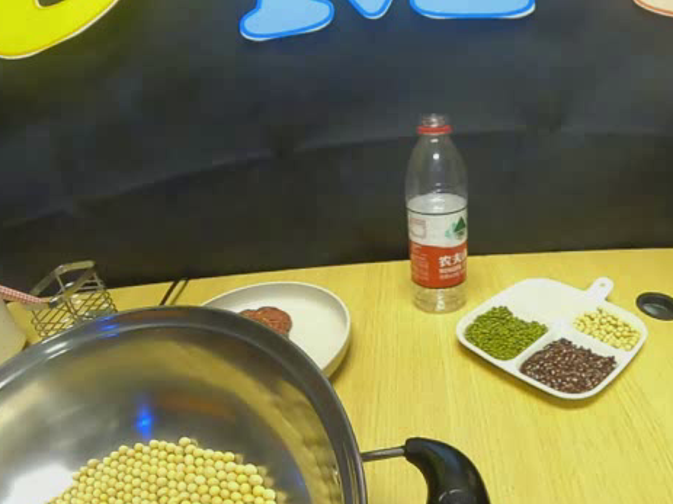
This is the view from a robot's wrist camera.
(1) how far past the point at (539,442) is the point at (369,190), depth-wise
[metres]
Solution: My estimate is 0.281 metres.
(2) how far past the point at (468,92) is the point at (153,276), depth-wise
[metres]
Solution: My estimate is 0.165 metres.
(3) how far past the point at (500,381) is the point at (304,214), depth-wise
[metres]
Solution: My estimate is 0.234 metres.
